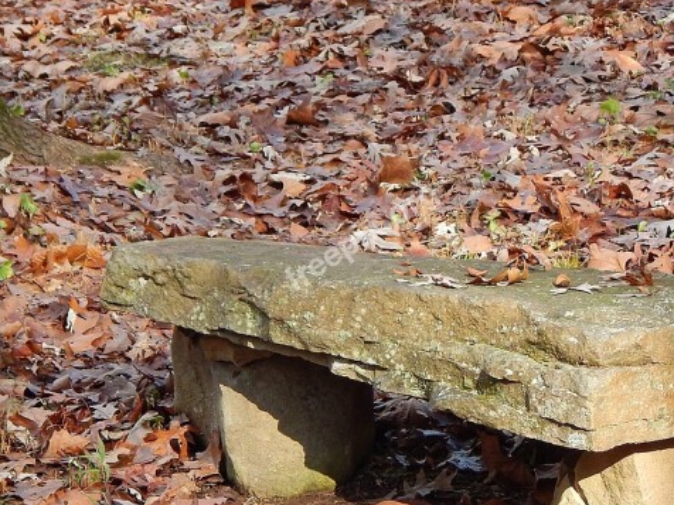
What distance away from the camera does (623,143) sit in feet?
20.8

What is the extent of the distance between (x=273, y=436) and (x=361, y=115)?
331 centimetres

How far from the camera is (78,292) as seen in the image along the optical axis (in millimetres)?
5665

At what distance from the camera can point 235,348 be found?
4.26 metres

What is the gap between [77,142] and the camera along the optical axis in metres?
6.86

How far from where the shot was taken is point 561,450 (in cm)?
418

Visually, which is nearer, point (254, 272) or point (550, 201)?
point (254, 272)

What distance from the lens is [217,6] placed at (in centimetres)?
887

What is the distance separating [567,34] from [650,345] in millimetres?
4858

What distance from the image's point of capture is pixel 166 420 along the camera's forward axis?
472 centimetres

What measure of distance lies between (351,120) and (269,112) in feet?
1.80

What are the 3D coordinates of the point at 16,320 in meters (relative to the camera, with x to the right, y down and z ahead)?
(-1.47, 0.31, 5.36)

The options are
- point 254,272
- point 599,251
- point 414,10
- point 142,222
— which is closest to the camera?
point 254,272

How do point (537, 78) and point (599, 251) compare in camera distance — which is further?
point (537, 78)

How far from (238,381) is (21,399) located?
1010mm

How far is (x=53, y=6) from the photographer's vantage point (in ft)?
30.1

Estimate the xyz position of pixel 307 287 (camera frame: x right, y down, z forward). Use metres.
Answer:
(-0.09, 0.11, 3.73)

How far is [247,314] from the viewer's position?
3948 millimetres

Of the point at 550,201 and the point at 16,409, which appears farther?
the point at 550,201

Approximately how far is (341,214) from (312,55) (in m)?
2.04

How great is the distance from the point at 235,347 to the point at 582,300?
56.5 inches

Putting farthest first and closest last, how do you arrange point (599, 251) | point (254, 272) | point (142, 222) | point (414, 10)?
point (414, 10) > point (142, 222) > point (599, 251) > point (254, 272)

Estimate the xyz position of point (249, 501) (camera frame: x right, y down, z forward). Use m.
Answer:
(-0.32, 0.92, 4.25)
